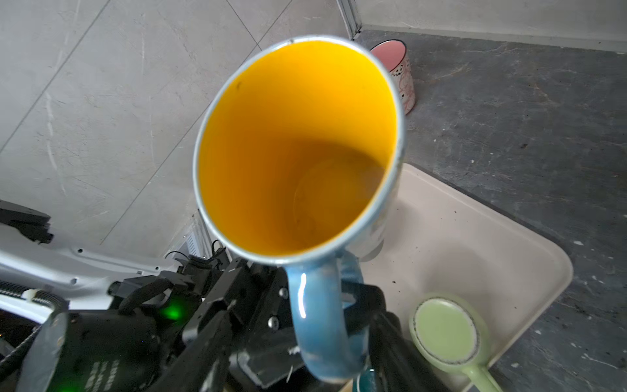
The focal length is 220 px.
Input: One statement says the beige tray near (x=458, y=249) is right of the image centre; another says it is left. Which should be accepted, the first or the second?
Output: the first
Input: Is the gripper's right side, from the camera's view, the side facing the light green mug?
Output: yes
